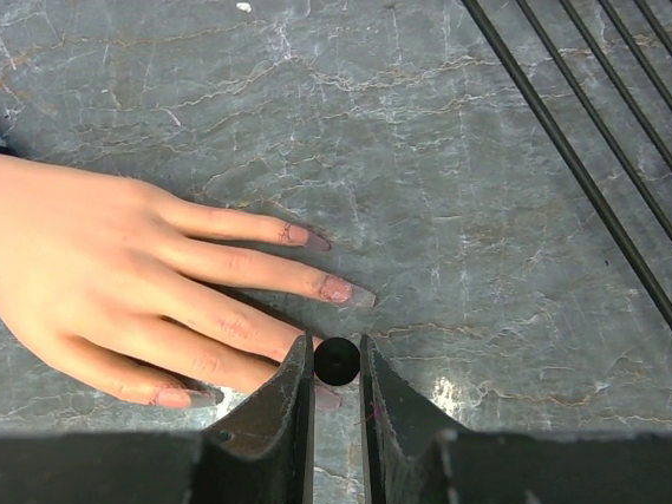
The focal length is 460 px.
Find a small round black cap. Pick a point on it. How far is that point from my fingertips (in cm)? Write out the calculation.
Where the fingertips would meet: pixel (340, 348), depth: about 14.9 cm
Small round black cap: pixel (337, 357), depth: about 13.6 cm
Forward = object depth - fingertip depth = 13.6 - 14.9 = -1.3 cm
Right of the fingertips: about -0.1 cm
Down from the fingertips: about 0.1 cm
Straight-line distance = sqrt(forward^2 + right^2 + down^2) = sqrt((-1.3)^2 + (-0.1)^2 + 0.1^2) = 1.3 cm
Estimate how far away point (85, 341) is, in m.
0.189
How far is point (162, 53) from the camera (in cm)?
22.8
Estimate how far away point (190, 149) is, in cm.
22.0
